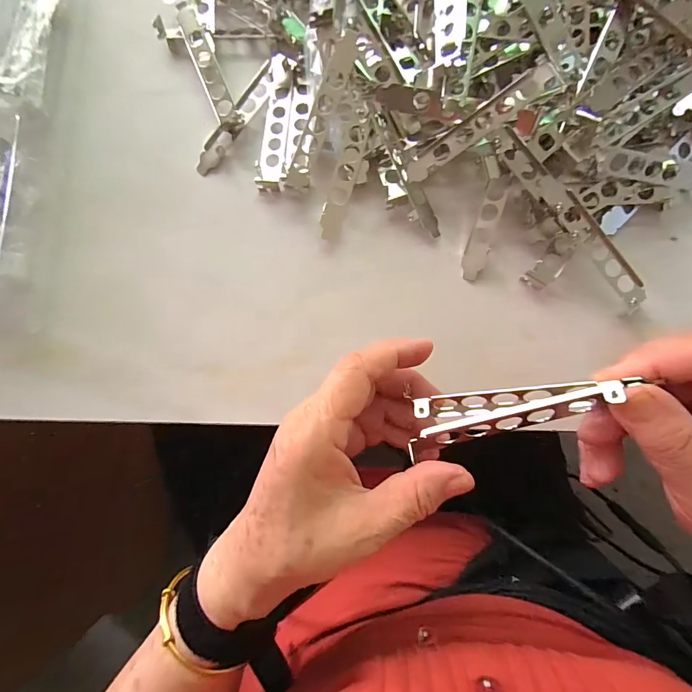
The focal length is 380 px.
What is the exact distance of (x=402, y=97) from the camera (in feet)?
0.95

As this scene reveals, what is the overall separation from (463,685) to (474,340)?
208mm

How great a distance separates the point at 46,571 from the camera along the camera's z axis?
1.840ft

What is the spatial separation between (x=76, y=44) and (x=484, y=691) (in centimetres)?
54.8

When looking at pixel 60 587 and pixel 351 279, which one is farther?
pixel 60 587

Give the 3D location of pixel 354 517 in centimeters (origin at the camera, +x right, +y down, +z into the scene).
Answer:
(0.4, 8.2, 18.4)

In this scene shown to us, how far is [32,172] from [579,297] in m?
0.46

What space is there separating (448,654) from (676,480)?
0.470ft

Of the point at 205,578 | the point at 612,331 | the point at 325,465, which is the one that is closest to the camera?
the point at 325,465

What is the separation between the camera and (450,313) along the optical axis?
0.30m

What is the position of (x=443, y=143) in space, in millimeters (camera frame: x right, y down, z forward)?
(75, -154, 292)

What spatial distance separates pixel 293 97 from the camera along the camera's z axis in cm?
32.3

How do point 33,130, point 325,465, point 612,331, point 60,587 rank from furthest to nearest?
point 60,587 → point 33,130 → point 612,331 → point 325,465

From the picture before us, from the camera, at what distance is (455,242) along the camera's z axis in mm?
313

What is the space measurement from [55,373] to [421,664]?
32.7 centimetres

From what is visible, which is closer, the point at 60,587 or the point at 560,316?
the point at 560,316

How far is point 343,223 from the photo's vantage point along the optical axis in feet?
1.01

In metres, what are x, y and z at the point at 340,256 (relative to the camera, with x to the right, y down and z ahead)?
(-0.005, -0.071, 0.307)

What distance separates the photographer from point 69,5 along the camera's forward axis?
0.34m

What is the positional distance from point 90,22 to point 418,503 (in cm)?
47.5

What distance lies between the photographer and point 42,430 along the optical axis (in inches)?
21.42

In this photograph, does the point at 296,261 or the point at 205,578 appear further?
the point at 296,261

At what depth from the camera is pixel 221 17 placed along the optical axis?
0.33m
